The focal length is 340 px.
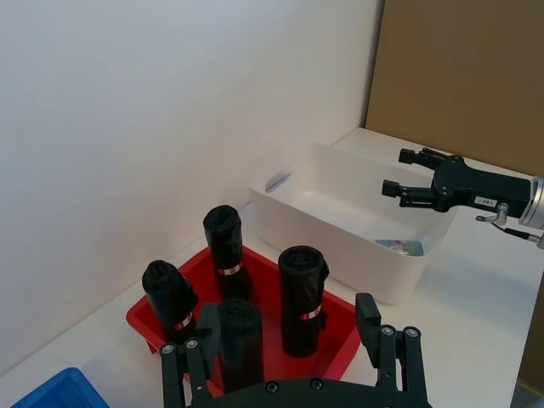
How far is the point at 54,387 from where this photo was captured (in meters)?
0.337

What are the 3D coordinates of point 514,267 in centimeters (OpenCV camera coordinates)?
(39.1, 11.1, 53.8)

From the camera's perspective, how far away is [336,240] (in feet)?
1.535

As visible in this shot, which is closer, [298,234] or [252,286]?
[252,286]

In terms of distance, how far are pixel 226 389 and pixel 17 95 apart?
0.358 meters

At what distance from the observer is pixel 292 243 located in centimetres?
54.3

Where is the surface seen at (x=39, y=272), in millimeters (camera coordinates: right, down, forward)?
(-285, 90, 404)

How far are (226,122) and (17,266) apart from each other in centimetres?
34.6

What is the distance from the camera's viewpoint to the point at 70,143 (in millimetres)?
377

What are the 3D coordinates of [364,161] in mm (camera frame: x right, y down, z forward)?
(162, -66, 600)

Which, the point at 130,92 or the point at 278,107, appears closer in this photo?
the point at 130,92

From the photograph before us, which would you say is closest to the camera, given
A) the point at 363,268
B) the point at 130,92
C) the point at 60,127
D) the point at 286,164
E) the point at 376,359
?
the point at 376,359

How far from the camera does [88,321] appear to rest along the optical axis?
1.575ft

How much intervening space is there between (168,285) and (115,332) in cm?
20.6

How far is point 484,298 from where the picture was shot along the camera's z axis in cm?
49.2

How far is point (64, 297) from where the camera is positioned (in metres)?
0.444

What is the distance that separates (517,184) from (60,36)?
50.8cm

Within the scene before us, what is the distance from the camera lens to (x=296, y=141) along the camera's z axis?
0.747m

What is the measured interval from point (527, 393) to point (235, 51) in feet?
4.130

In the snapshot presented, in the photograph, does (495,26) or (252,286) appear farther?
(495,26)

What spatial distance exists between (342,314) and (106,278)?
338 millimetres

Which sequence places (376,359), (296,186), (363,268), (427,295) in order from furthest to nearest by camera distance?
(296,186) > (427,295) > (363,268) > (376,359)

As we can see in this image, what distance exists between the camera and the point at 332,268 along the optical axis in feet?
1.668
